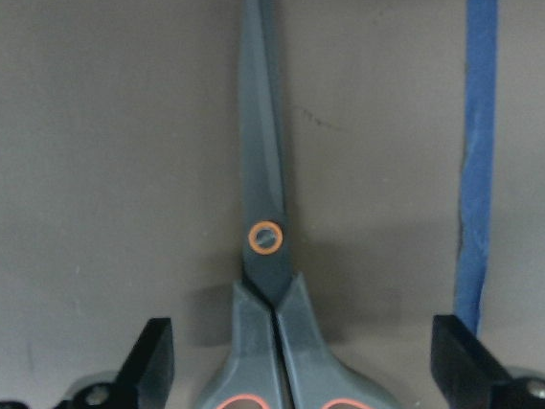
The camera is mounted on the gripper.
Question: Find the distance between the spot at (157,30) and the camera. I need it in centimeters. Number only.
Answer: 13.7

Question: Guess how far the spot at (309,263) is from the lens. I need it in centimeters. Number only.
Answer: 15.5

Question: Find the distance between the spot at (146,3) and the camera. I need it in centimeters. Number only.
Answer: 13.5

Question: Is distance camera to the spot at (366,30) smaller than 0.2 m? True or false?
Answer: true

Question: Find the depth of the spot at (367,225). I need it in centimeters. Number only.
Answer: 15.4

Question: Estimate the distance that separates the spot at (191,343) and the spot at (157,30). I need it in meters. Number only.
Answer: 0.106

